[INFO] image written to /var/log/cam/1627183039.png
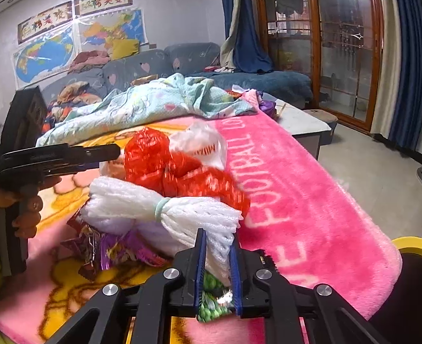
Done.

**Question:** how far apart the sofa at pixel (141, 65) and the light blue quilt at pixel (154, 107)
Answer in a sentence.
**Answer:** Measured in 3D, the distance from the sofa at pixel (141, 65) to the light blue quilt at pixel (154, 107) is 230 centimetres.

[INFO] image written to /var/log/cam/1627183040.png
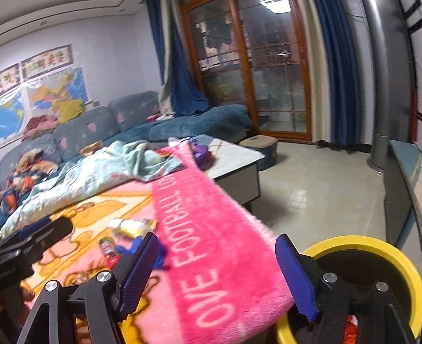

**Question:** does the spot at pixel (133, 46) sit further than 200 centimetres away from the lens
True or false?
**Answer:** true

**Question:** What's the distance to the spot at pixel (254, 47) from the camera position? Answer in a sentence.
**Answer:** The spot at pixel (254, 47) sits 215 centimetres from the camera.

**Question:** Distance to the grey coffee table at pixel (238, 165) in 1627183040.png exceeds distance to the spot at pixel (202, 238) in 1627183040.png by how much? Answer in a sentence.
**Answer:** Relative to the spot at pixel (202, 238) in 1627183040.png, the grey coffee table at pixel (238, 165) in 1627183040.png is further back by 60 centimetres.

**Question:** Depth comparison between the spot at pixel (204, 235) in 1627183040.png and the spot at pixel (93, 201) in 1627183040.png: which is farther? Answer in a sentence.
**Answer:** From the camera's viewpoint, the farther of the spot at pixel (204, 235) in 1627183040.png and the spot at pixel (93, 201) in 1627183040.png is the spot at pixel (93, 201) in 1627183040.png.

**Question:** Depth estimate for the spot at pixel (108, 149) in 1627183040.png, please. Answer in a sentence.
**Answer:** The estimated depth of the spot at pixel (108, 149) in 1627183040.png from the camera is 73 centimetres.

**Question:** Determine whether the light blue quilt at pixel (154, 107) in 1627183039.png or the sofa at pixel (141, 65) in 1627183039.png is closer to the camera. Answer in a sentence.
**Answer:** Between the light blue quilt at pixel (154, 107) in 1627183039.png and the sofa at pixel (141, 65) in 1627183039.png, the lens is nearest to the light blue quilt.

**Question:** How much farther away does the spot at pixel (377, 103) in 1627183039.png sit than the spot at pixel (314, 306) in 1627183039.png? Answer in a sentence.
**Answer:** With the spot at pixel (314, 306) in 1627183039.png set to zero depth, the spot at pixel (377, 103) in 1627183039.png sits at 126 centimetres.

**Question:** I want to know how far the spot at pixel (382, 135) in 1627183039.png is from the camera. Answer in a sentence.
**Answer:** The z-distance from the camera to the spot at pixel (382, 135) in 1627183039.png is 140 centimetres.

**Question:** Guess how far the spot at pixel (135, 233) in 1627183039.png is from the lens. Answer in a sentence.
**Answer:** The estimated depth of the spot at pixel (135, 233) in 1627183039.png from the camera is 16 centimetres.

